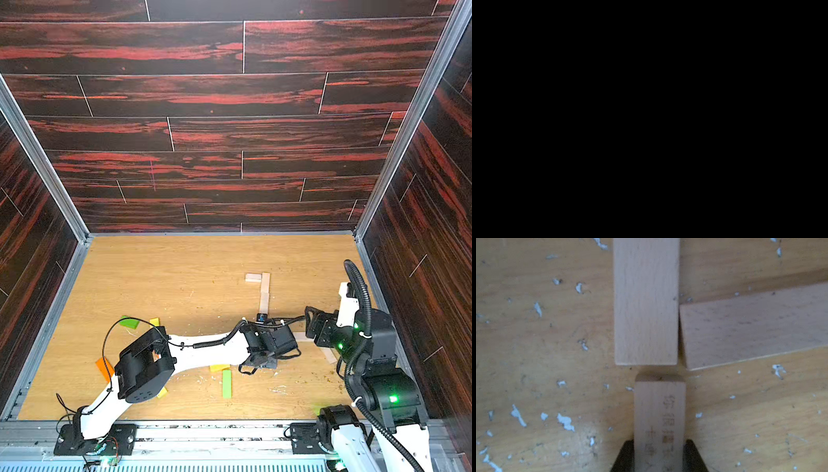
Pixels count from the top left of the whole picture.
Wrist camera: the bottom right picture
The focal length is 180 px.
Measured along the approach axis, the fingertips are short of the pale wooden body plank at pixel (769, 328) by 15 millimetres.
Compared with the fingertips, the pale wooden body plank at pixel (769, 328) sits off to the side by 53 millimetres to the right.
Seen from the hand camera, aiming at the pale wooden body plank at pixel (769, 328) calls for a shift up.
